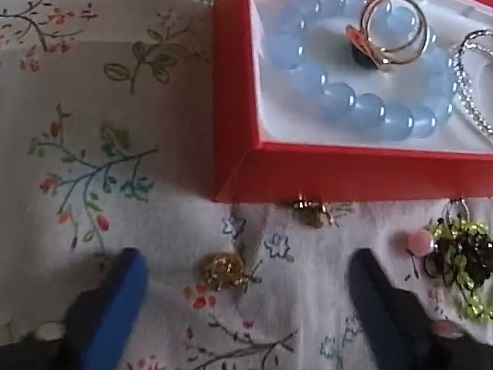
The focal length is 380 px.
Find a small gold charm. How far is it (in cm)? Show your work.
Position in the image: (224, 271)
Edge pixels: (201, 274), (245, 267)
Apparent size = sqrt((245 - 201)**2 + (274 - 267)**2) = 45 px
Real size ~ 1.6 cm
Distance = focal length * real size / apparent size = 380 * 1.6 / 45 = 13.5 cm
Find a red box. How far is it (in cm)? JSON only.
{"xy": [255, 168], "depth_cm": 10.0}
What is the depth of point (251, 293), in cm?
12.9
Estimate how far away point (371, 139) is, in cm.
11.5
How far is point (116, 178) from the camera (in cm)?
12.5
